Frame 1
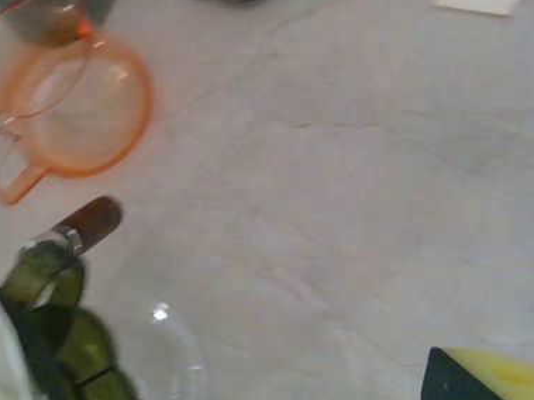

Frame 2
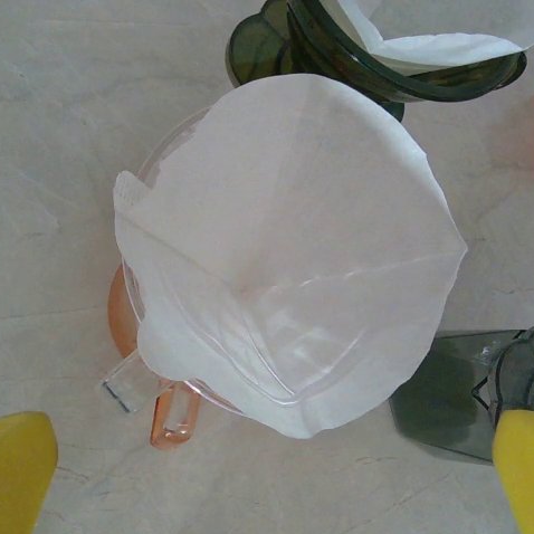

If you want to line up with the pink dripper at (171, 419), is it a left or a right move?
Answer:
Left
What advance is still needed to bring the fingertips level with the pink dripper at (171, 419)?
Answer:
10.6 centimeters
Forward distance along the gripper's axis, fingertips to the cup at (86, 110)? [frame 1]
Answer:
30.0 centimeters
